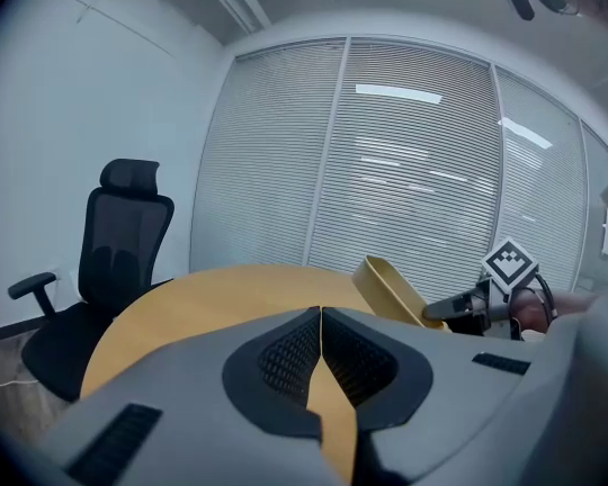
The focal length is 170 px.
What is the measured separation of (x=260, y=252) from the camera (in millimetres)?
1200

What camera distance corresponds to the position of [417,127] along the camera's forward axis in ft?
2.462

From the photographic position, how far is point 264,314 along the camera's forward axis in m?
0.463

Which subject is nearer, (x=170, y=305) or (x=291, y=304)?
(x=170, y=305)

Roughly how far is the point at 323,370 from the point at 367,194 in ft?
2.888

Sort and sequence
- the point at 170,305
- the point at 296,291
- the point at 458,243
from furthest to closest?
the point at 458,243 → the point at 296,291 → the point at 170,305

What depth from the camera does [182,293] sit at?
46.3 centimetres

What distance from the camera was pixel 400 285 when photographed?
0.972ft

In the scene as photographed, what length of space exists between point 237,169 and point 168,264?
3.373ft

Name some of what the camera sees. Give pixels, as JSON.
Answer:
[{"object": "black office chair", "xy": [123, 245]}, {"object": "adjoining wall", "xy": [62, 135]}]

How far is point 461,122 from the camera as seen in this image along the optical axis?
0.638 meters

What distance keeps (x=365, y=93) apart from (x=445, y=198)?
837 mm

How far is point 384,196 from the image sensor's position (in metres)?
0.882

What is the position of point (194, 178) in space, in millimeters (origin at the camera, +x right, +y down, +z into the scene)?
(-985, -555, 1325)

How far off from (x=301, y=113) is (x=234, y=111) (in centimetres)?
63.4

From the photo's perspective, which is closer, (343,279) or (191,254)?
(343,279)

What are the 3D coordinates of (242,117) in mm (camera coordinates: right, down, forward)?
(-518, -999, 1138)

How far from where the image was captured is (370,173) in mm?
889
